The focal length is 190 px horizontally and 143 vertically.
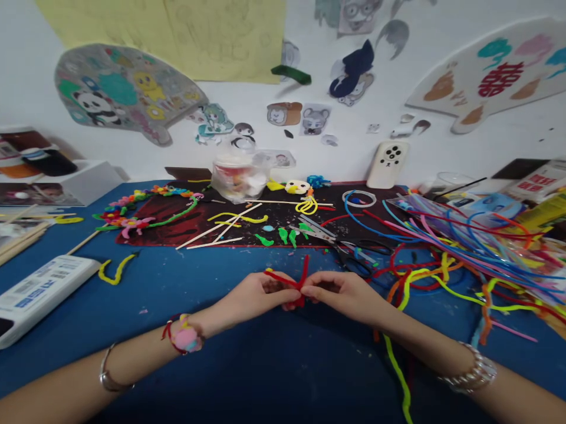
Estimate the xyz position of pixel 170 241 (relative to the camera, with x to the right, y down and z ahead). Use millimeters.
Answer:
(-228, 80, 363)

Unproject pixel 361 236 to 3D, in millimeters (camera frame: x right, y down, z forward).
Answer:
(166, 69, 404)

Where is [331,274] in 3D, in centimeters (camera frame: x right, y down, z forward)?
(6.5, 11.3, 25.3)

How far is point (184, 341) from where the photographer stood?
0.584 ft

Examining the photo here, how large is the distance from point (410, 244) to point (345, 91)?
45.8 cm

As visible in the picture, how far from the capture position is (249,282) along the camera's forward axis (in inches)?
9.46

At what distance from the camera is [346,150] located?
1.790 feet

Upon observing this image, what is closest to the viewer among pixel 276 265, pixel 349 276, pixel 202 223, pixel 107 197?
pixel 349 276

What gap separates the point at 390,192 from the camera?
1.866ft

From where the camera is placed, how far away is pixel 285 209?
0.47 m

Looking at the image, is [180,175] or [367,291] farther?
[180,175]

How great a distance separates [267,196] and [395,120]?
40.1cm

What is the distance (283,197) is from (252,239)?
201 millimetres

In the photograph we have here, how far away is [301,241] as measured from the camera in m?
0.38

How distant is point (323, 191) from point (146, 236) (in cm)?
46.9

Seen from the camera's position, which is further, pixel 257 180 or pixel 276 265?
pixel 257 180

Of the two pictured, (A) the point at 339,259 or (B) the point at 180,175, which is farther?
(B) the point at 180,175

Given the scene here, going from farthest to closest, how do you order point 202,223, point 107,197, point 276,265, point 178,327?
1. point 107,197
2. point 202,223
3. point 276,265
4. point 178,327

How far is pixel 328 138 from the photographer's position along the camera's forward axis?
0.51 metres

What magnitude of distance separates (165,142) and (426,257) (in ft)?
2.35

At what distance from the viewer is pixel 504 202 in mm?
499

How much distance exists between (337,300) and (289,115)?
0.51 meters

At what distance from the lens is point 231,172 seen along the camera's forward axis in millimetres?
420
